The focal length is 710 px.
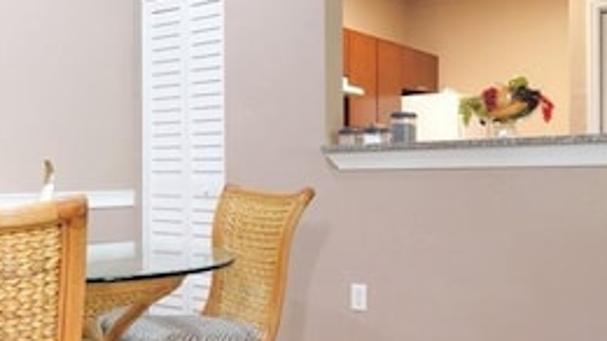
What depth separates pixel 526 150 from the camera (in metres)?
2.76

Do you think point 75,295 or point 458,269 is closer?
point 75,295

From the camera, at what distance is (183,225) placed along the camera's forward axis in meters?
3.70

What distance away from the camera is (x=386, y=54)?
5767 mm

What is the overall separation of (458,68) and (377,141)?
12.1 feet

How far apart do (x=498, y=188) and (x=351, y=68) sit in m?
2.50

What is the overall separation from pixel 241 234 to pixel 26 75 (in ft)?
4.73

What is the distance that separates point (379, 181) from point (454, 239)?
1.32 feet

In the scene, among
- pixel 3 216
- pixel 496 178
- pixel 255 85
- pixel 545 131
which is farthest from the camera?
pixel 545 131

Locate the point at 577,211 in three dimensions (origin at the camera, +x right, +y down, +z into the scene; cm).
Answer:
(97, 15, 268)

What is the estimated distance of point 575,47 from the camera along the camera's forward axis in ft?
14.8

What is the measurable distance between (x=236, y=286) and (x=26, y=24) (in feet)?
5.53

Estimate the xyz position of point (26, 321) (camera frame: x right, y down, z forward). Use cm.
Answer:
(-58, 31, 143)

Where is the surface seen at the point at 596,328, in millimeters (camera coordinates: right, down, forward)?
(1019, 558, 2641)

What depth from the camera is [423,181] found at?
301 centimetres

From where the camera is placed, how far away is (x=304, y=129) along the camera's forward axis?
129 inches

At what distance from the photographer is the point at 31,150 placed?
331 centimetres

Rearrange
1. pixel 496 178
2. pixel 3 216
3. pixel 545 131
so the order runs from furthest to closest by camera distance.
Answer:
1. pixel 545 131
2. pixel 496 178
3. pixel 3 216

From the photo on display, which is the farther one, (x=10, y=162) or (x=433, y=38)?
(x=433, y=38)

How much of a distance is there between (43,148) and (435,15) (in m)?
4.41

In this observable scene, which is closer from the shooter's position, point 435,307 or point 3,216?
point 3,216

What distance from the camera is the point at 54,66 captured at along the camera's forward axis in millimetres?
3437

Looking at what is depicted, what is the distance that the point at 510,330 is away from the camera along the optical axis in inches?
110
